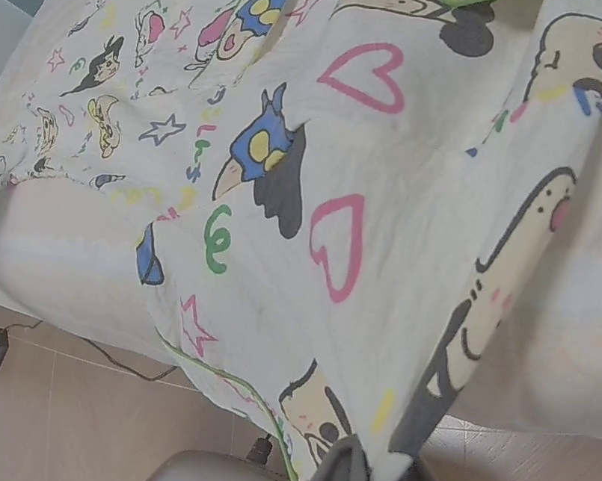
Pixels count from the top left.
How far does the point at [455, 49] lie from the point of view of this shot? Answer in a sentence. Seen from the camera, the point at [455, 49] lies at a depth of 0.084 m.
Measure how much further back the point at [146, 455] is relative to the point at [299, 225]. Answer in a sentence. With the point at [299, 225] set to zero depth, the point at [146, 455] sits at 0.690 m.
How far away from the viewer does the point at [444, 60] sit? Answer in a sentence. From the lens, the point at [444, 60] is about 0.084 m away.
What's the z-distance of the point at [577, 399] from the camera? Answer in a sentence. Measured from the camera, the point at [577, 399] is 0.089 m away.
By what amount is the point at [125, 37] deeper than the point at [366, 148]? Answer in a sentence. The additional distance from the camera to the point at [125, 37], beyond the point at [366, 148], is 0.189 m.
Estimate the true distance between the point at [366, 148] and the point at [444, 60]. Answer in a sentence. The Euclidean distance from the point at [366, 148] to the point at [444, 60] measures 0.031 m.
The point at [146, 455] is how far from the point at [455, 49]? Answer in a sentence. The actual distance between the point at [455, 49] and the point at [146, 455] is close to 0.952 m.
